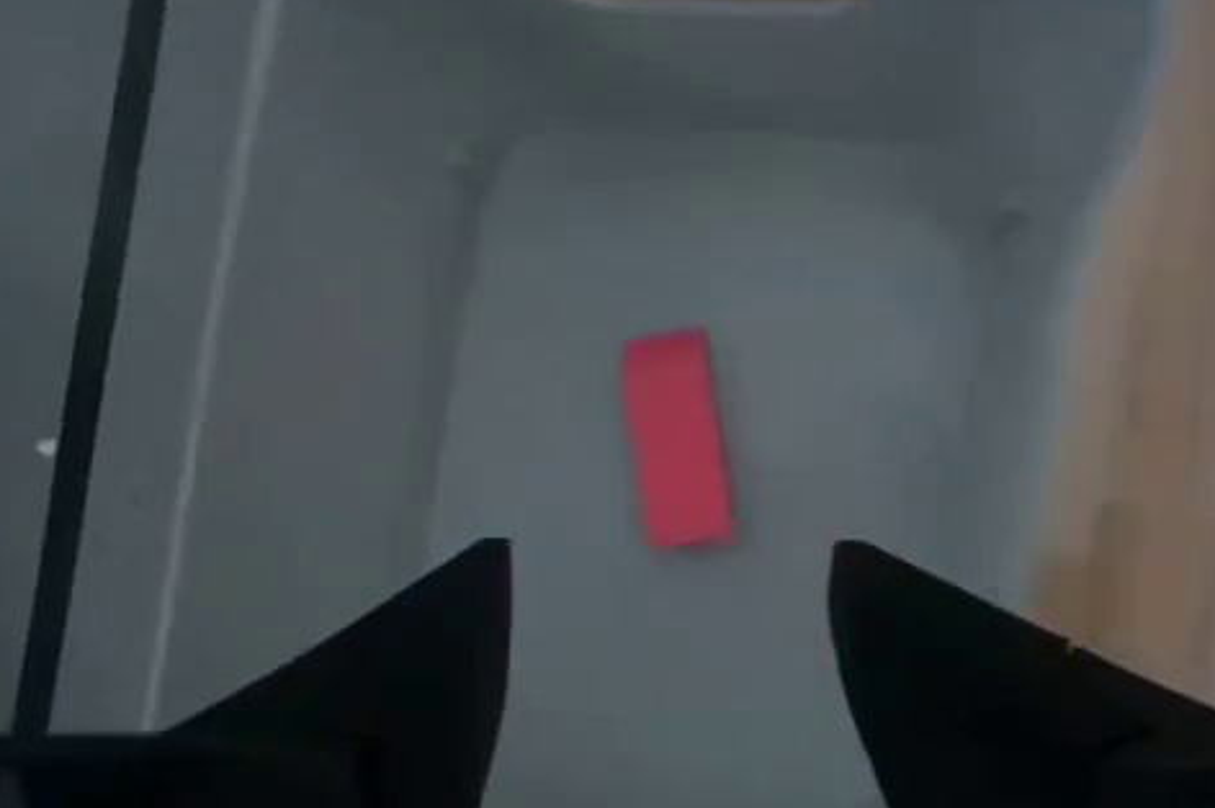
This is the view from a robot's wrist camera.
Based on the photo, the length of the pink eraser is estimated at five centimetres.
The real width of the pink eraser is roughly two centimetres.
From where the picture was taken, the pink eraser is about nineteen centimetres away.
